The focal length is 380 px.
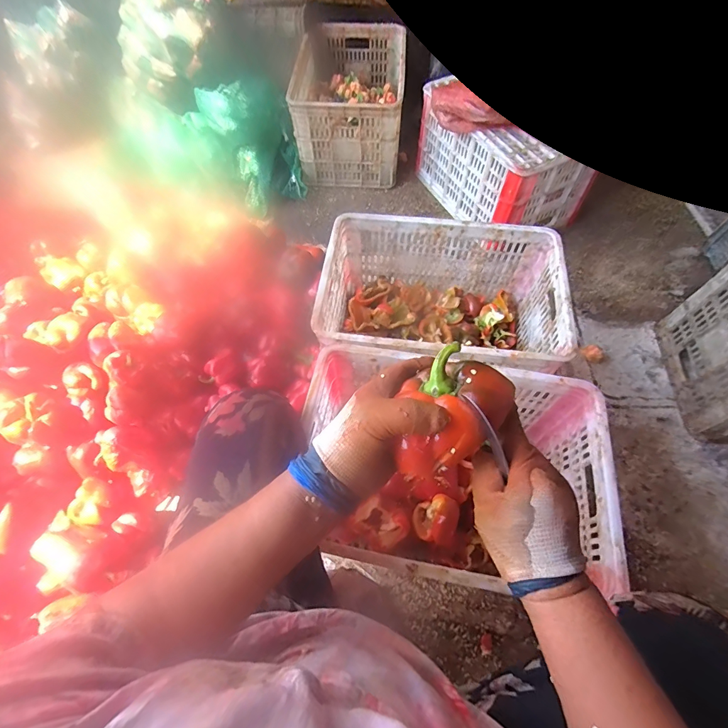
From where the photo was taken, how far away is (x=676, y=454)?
2.996 ft

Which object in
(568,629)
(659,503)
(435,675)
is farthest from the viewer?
(659,503)

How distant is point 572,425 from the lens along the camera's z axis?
74.6 centimetres

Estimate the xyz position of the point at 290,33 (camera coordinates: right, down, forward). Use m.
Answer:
(-0.259, -1.157, 1.339)

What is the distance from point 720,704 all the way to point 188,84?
1.840 meters

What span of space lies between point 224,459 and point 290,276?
69.5 cm

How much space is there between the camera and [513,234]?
0.886 m

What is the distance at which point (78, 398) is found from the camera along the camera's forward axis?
80.5cm

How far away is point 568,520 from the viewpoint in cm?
29.5

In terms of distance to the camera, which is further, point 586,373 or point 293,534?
point 586,373

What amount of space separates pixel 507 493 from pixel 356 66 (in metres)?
1.673

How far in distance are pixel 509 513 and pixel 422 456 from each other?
0.259ft

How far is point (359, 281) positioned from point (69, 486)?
82.8cm

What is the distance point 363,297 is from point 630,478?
0.781 m

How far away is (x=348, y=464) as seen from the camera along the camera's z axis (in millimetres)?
309

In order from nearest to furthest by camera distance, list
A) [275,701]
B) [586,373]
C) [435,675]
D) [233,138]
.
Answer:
[275,701], [435,675], [586,373], [233,138]

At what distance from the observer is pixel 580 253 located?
1209 millimetres

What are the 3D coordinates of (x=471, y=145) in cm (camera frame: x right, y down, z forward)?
(30.8, -62.7, 109.7)

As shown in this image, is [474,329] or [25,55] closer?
[474,329]

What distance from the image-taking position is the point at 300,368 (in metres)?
0.931

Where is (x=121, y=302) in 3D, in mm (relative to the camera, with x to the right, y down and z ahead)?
(-655, -166, 1033)

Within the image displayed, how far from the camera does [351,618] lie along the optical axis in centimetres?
39.0

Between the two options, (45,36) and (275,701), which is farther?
(45,36)
